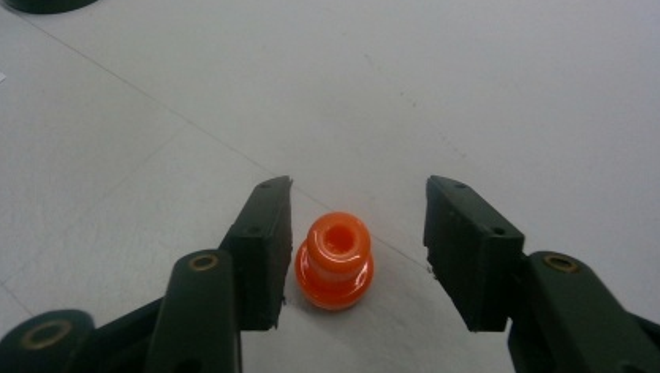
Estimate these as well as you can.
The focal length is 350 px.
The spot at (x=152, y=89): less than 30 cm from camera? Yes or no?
Yes
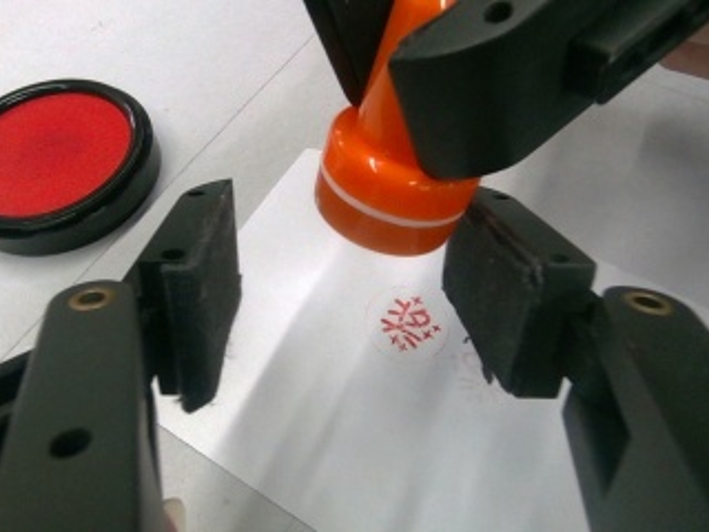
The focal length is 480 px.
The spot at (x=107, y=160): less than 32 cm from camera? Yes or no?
Yes
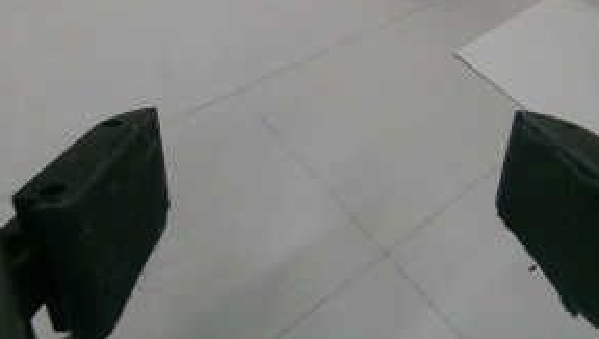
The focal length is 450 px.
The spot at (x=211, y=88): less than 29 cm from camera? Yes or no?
Yes
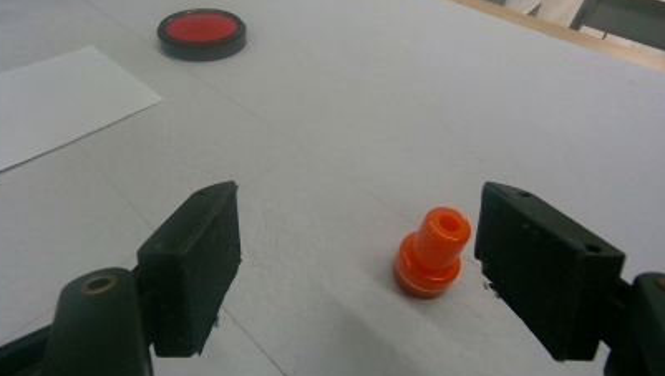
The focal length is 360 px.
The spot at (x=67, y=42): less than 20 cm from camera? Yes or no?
No
